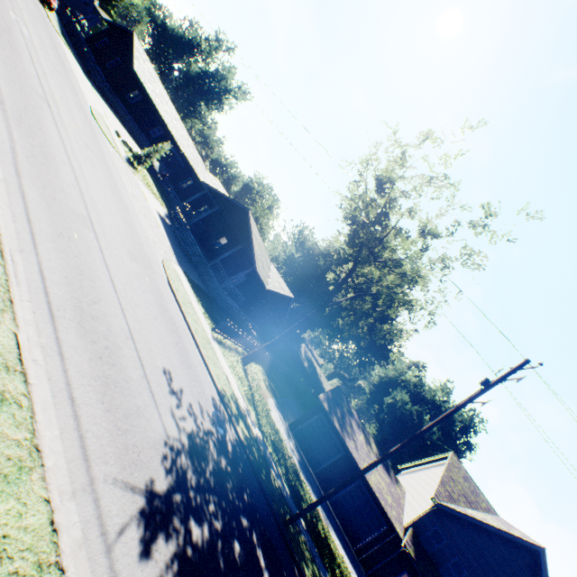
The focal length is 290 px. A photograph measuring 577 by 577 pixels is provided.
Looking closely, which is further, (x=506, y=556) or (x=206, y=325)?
(x=506, y=556)

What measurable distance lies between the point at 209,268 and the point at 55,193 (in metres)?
15.9

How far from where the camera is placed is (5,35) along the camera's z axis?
513 inches

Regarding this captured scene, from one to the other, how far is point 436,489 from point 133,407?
80.7ft

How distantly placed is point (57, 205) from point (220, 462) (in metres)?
9.54

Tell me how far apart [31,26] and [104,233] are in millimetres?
19086

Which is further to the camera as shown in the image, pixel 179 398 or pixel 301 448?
pixel 301 448

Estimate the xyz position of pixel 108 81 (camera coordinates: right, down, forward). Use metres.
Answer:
(-20.34, -23.40, 32.62)

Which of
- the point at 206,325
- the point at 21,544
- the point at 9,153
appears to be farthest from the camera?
the point at 206,325

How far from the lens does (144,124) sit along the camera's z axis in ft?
125

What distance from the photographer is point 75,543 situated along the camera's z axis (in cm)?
403

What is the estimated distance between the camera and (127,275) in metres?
10.8

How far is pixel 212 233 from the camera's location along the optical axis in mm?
32312

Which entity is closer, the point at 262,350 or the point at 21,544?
the point at 21,544

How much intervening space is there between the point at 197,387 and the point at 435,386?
64.6 m

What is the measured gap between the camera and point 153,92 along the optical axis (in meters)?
36.1

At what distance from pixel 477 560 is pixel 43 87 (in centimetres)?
3819

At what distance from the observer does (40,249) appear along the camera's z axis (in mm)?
6898

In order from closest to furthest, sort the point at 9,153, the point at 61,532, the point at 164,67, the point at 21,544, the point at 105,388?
the point at 21,544, the point at 61,532, the point at 105,388, the point at 9,153, the point at 164,67

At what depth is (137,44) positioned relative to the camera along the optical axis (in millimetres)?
34344

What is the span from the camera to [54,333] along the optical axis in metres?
5.84

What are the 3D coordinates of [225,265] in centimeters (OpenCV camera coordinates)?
(-665, -244, 3064)

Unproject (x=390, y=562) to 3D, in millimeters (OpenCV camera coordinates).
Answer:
(7238, 19354, 20406)
